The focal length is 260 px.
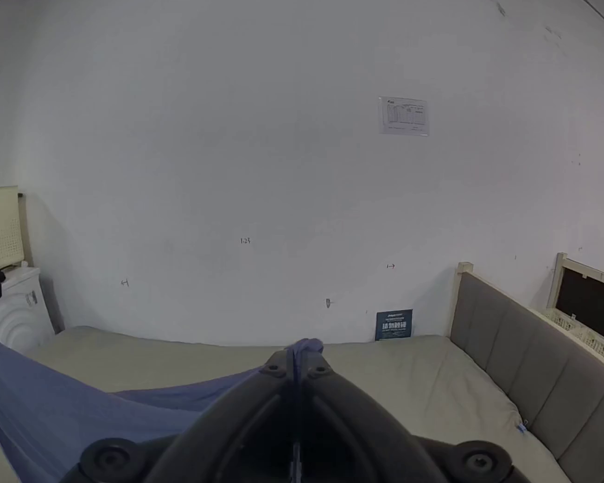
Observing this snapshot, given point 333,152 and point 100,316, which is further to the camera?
point 100,316

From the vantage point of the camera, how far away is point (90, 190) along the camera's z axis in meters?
0.998

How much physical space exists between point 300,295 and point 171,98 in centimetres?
101.9

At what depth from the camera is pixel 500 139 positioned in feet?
3.158

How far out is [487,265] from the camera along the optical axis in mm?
1079

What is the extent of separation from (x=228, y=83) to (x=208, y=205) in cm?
51.1

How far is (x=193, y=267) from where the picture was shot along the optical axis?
107.0 centimetres

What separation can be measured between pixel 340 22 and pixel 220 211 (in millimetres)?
970

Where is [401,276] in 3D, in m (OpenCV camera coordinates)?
(0.430, 0.154, 1.086)

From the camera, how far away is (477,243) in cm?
105.9

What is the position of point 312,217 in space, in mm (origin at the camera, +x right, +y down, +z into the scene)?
(42, -94, 1035)

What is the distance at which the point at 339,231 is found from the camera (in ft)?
3.434

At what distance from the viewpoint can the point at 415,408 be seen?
25.96 inches

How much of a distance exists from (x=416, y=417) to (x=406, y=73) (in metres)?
1.268

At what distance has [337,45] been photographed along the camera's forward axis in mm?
892

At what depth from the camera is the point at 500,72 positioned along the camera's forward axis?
0.888 meters

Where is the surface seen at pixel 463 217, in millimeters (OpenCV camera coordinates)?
(724, -106, 1036)

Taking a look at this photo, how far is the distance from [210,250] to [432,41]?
1368 mm

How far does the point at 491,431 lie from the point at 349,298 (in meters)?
0.760

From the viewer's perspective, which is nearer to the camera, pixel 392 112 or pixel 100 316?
pixel 392 112
